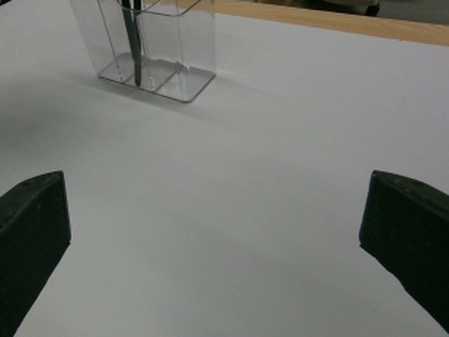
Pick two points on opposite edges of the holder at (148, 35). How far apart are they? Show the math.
Real span ≈ 13.3 cm
Edge pixels: (86, 45), (214, 45)
Span in the image = 214 - 86 = 128 px
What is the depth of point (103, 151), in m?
0.275
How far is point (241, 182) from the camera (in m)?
0.237
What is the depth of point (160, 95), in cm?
32.0
